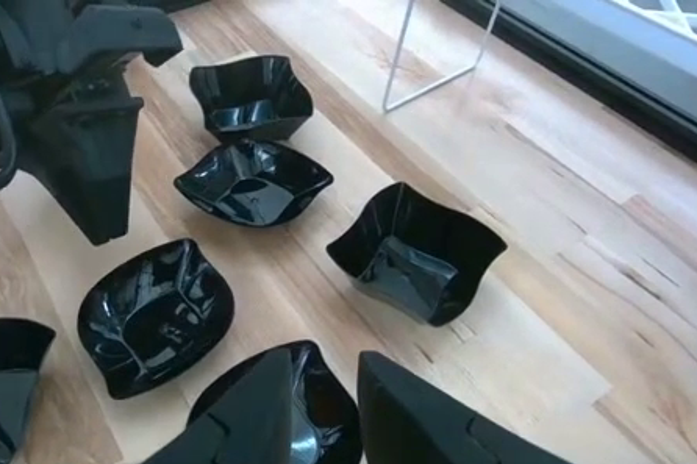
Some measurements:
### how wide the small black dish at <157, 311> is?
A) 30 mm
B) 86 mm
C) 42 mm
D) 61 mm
B

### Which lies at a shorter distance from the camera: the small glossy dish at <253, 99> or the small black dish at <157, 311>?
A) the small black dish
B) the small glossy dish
A

